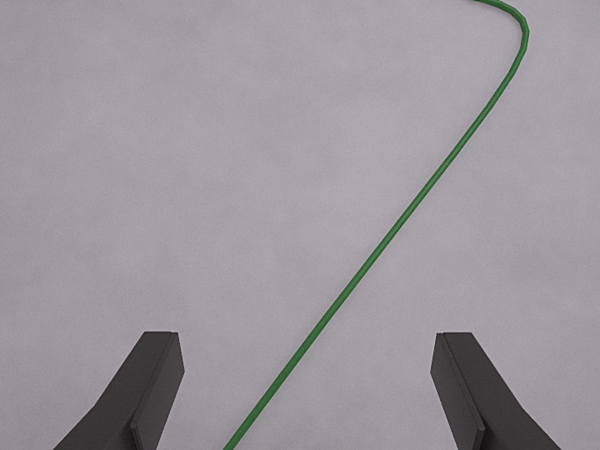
Measure the straight-line distance from the point at (344, 379) to the point at (578, 406). Give it in m. ~0.103m
Distance of the point at (227, 410) from the lens? Give it in m. ~0.170m
Estimate the true distance between the point at (227, 410) and the point at (547, 392). Give it in m. ~0.139m
Work out how far the point at (578, 406) is from the camera's viewpoint. Give it in m. ~0.176m
